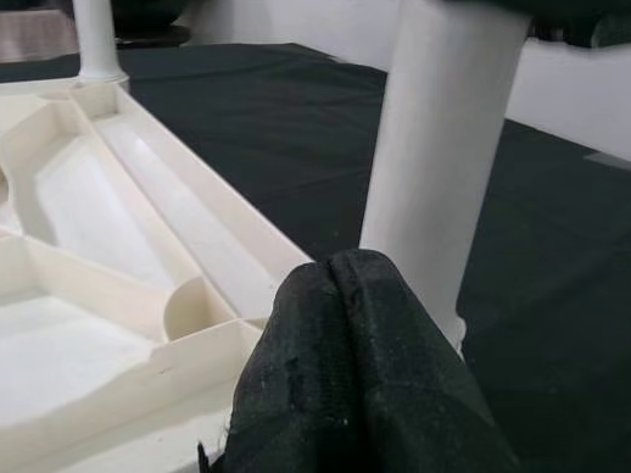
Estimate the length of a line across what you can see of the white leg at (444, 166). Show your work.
True span ≈ 4.4 cm
Edge pixels: (375, 152), (487, 175)
Span in the image = sqrt((487 - 375)^2 + (175 - 152)^2) = 114 px
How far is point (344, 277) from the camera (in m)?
0.09
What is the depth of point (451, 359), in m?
0.07
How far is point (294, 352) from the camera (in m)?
0.07
